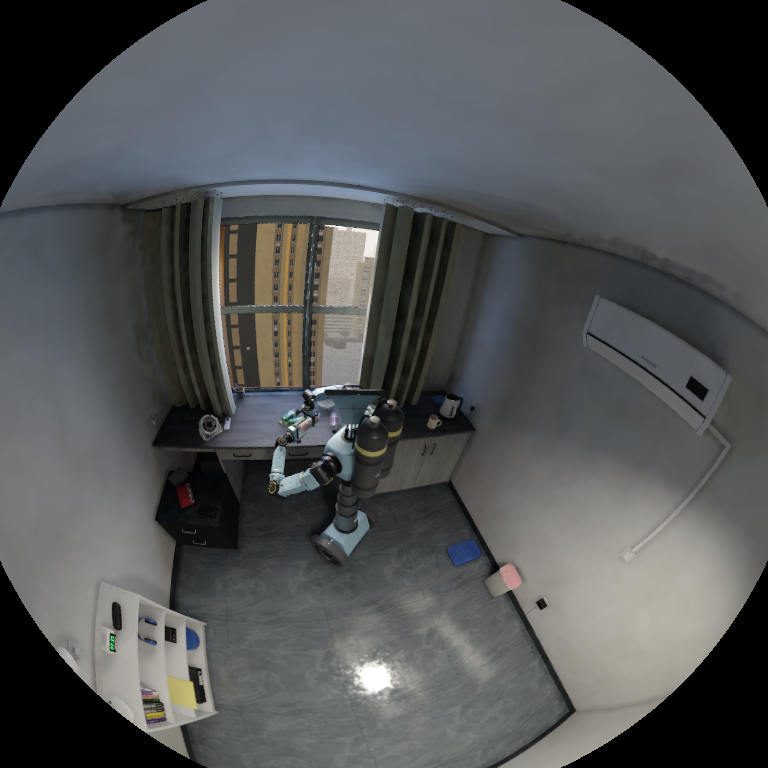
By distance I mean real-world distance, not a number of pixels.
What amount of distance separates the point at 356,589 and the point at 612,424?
2.14m

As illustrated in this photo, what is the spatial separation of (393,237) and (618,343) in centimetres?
148.2

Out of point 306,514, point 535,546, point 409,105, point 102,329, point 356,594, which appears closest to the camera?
point 409,105

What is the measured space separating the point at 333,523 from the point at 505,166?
227.2 centimetres

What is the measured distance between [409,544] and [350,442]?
1.45 metres

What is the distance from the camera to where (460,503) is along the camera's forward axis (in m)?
2.43

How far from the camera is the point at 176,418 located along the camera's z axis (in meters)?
1.69

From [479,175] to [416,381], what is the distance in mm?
1793

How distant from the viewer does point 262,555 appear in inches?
64.97

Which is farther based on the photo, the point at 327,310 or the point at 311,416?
the point at 327,310

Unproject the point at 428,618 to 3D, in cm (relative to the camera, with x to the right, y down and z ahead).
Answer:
(35.2, 185.5, 138.9)

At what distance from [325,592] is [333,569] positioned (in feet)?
0.74

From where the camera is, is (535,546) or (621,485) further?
(535,546)

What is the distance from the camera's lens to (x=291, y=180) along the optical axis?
3.423 feet

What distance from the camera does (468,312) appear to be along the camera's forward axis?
7.631 ft

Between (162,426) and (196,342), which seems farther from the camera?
(162,426)

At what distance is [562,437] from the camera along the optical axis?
1.35 metres

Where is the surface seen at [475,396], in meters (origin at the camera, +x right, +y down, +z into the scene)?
(0.855, 0.117, 2.276)

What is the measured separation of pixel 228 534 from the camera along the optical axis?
151.7 centimetres

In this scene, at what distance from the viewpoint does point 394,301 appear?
5.475 ft

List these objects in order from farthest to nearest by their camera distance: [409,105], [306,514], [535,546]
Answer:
1. [306,514]
2. [535,546]
3. [409,105]

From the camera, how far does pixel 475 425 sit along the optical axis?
7.455 ft

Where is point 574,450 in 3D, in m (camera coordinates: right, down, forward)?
(1.195, 0.417, 1.250)
